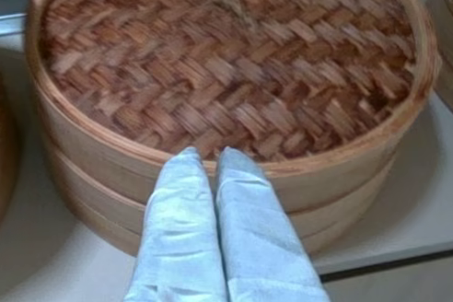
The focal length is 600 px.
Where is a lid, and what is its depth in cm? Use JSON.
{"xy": [228, 40], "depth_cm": 37.3}
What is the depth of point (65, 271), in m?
0.40
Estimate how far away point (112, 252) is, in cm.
41.0
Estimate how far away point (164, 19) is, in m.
0.39
